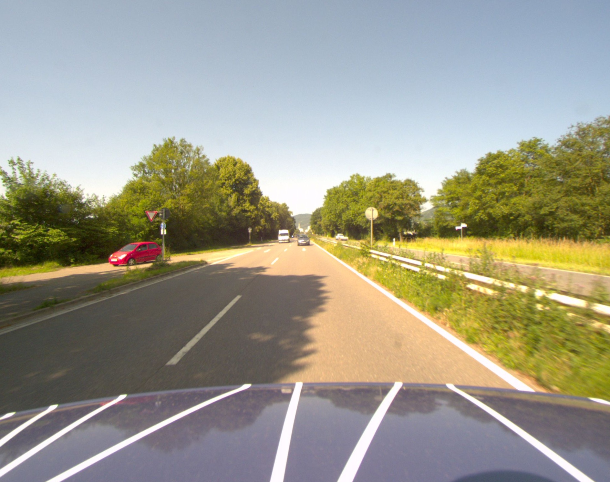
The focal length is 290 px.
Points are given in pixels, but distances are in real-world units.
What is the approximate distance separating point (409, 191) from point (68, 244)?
45912 millimetres

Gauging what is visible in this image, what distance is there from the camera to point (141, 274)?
13.4m

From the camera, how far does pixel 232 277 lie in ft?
38.6

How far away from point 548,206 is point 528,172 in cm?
750

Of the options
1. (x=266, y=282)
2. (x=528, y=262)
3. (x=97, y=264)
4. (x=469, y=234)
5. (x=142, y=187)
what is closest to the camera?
(x=266, y=282)

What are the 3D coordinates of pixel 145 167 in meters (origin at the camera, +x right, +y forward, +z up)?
(-18.71, 33.81, 8.55)

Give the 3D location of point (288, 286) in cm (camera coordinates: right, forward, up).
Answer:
(-55, 938, -144)

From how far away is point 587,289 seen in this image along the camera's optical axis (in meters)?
9.06

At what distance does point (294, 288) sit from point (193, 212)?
29995 mm

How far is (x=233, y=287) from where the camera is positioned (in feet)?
31.4

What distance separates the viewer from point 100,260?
75.6 feet

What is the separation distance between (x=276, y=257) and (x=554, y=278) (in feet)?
47.8

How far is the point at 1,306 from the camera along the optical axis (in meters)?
7.84

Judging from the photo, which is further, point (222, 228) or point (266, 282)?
point (222, 228)

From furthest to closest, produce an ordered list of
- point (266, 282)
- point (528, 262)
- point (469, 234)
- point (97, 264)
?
1. point (469, 234)
2. point (97, 264)
3. point (528, 262)
4. point (266, 282)

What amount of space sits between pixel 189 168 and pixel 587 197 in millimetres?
38845

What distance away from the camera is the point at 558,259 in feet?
53.7

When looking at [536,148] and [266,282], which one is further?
[536,148]

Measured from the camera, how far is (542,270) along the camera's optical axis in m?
14.5

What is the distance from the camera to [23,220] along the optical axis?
62.6 ft

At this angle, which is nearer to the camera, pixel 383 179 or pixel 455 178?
pixel 455 178

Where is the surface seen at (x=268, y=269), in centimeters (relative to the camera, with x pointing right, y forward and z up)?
(-177, 1381, -134)

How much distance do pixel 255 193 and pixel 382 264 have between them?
1887 inches
